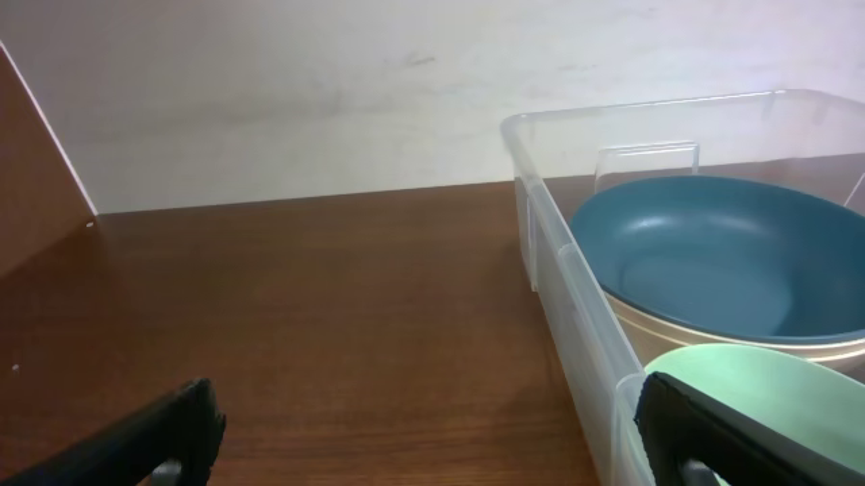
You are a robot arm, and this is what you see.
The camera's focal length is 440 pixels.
### How far left or right should I steer the arm to line up with the blue bowl @ (x=727, y=254)? A rough figure will do.
About 24 cm right, I think.

### Is the fingertip distance to the yellow bowl @ (x=656, y=336) shorter than 10 cm? Reply YES or NO.
NO

### Ignoring left-right and up-down, how far ahead of the fingers along the gripper's axis is the blue bowl @ (x=727, y=254)? A rough figure will do.
25 cm ahead.

